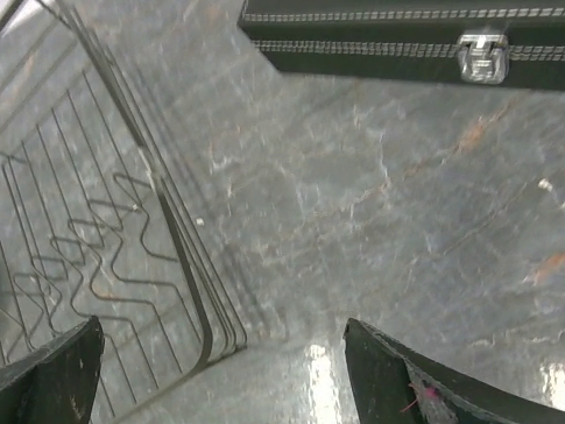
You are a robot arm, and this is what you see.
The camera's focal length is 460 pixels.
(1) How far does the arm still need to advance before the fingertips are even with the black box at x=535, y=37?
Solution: roughly 172 mm
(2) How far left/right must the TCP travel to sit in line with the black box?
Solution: 170 mm to the right
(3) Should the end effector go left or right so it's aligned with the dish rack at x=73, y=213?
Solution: left
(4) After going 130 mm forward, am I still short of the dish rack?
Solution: yes
